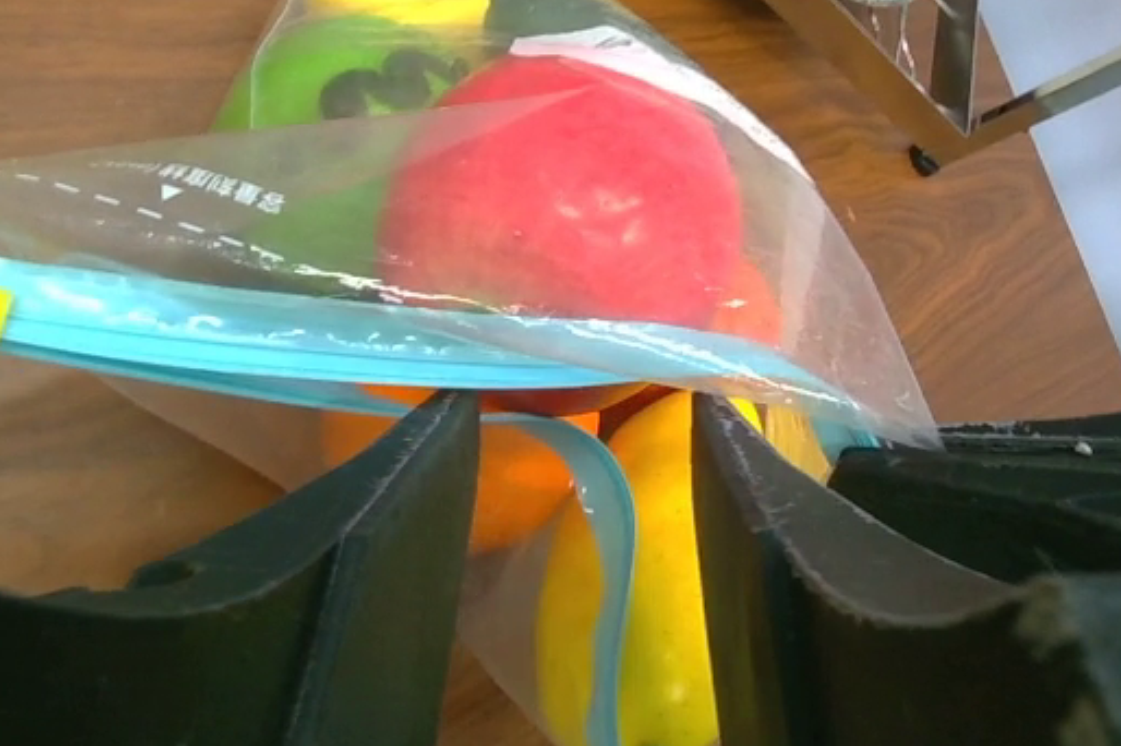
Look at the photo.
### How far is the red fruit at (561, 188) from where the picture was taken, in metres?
~0.153 m

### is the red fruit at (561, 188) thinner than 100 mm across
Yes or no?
Yes

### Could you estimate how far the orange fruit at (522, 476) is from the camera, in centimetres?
~19.5 cm

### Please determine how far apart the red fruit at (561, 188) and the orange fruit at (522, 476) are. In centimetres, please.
~7.6 cm

